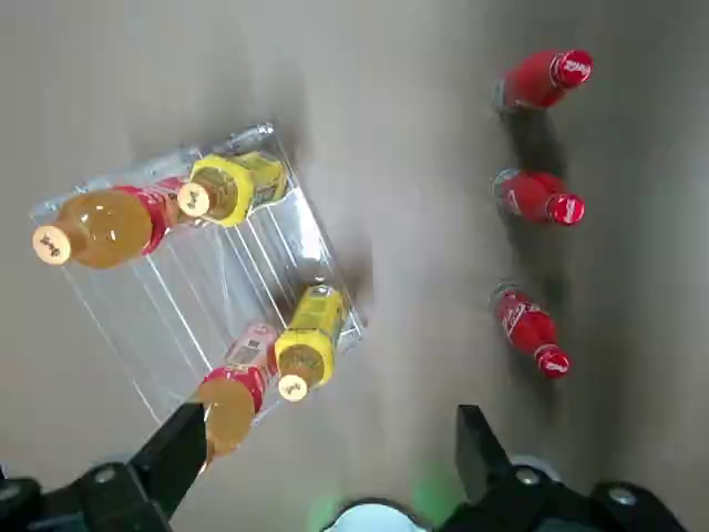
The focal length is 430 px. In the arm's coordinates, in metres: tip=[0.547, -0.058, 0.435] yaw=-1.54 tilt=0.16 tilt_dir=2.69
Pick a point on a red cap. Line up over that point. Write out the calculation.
Red cap: pixel (572, 67)
Going straight down, the gripper lands at: (379, 224)
Error right in the image ~ 0.162 m
Error up in the image ~ 0.158 m
Image right, in the arm's axes = (cos(yaw), sin(yaw)) = (cos(-1.54), sin(-1.54)) = (0.031, -1.000)
Image up, in the arm's axes = (-sin(yaw), cos(yaw)) = (1.000, 0.031)
Move = error right * image right + error up * image up = 0.162 * (0.031, -1.000) + 0.158 * (1.000, 0.031) = (0.163, -0.157) m
New position = tip + move = (0.547, -0.058) + (0.163, -0.157) = (0.710, -0.215) m
Distance to move = sqrt(0.163**2 + (-0.157)**2) = 0.226 m
Lined up before the move (within 0.02 m)? 0.226 >= 0.02, so no
